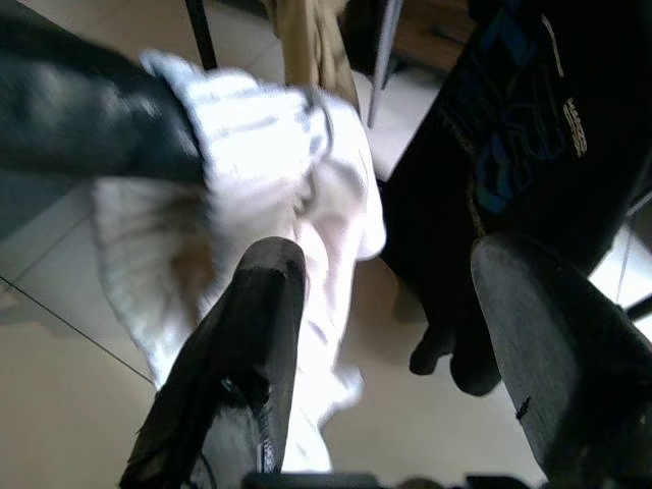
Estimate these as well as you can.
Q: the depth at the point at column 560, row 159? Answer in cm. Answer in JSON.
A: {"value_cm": 32.6}
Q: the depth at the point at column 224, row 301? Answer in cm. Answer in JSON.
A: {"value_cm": 7.0}
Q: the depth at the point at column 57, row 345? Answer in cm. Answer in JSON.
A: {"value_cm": 81.7}
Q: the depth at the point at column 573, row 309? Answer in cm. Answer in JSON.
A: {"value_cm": 6.7}
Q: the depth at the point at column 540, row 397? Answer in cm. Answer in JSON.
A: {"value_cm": 7.3}
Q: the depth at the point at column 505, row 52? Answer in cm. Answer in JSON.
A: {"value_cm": 40.7}
